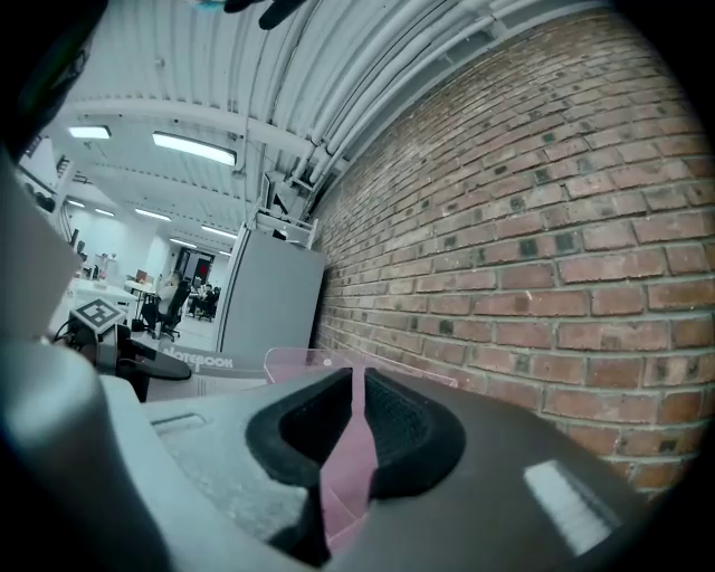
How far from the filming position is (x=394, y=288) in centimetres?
58.7

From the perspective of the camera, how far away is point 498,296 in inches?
11.93

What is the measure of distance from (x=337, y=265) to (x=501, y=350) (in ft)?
3.07

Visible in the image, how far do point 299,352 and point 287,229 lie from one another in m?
1.44

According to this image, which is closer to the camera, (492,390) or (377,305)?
(492,390)

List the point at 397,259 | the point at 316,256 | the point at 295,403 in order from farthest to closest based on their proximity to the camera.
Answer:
the point at 316,256, the point at 397,259, the point at 295,403

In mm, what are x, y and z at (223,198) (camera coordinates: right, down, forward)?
(-2684, -1759, 2655)

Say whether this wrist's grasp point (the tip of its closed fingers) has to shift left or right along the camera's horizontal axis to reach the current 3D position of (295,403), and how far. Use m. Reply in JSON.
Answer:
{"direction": "left", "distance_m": 0.019}

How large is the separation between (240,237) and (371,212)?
73.0 centimetres

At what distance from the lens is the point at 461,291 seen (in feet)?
1.25

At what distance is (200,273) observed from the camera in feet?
15.65

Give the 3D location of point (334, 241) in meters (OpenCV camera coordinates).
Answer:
(-0.172, -0.327, 1.230)

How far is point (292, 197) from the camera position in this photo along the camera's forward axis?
2.06 metres

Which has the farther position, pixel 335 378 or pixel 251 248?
pixel 251 248

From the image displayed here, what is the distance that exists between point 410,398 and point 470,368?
14.15 inches

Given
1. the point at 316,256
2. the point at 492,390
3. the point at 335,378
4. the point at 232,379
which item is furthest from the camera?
the point at 316,256

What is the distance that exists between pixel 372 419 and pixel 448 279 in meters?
0.41

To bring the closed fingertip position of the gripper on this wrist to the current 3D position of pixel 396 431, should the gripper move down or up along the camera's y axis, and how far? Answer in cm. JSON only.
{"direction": "down", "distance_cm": 2.2}

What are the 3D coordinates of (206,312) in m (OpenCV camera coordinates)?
(-5.180, 0.908, 4.616)

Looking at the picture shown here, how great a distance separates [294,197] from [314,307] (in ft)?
5.91

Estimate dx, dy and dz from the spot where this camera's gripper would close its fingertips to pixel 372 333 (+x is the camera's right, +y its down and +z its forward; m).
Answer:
(0.064, 0.129, 0.521)

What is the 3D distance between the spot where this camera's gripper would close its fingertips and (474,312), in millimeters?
363

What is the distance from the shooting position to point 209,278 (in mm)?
4947

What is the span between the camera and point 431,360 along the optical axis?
0.40 meters

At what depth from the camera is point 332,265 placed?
1151mm

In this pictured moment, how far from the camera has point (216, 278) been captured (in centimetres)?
508.7

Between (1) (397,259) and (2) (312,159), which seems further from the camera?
(2) (312,159)
